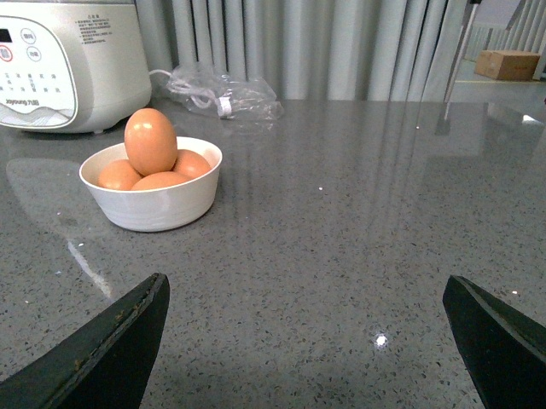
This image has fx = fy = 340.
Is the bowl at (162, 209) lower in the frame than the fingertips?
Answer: No
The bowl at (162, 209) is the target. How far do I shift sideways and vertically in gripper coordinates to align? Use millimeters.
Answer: 94 millimeters to the left, 63 millimeters down
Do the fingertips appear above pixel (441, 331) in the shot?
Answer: Yes
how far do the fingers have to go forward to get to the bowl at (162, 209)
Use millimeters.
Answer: 151 millimeters
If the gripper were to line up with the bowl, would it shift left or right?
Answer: Left
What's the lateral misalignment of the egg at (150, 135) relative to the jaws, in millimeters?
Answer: 109 millimeters to the left
